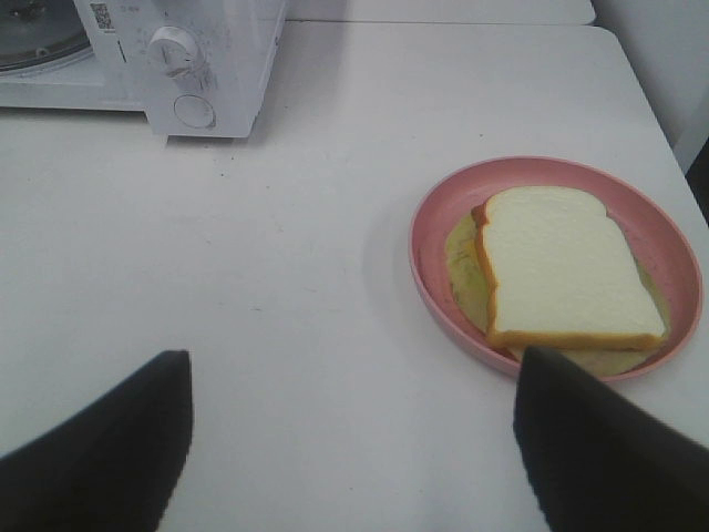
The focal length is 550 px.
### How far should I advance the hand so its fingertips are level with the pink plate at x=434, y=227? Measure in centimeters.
32.2

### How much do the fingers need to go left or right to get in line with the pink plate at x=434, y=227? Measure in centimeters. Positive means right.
7.2

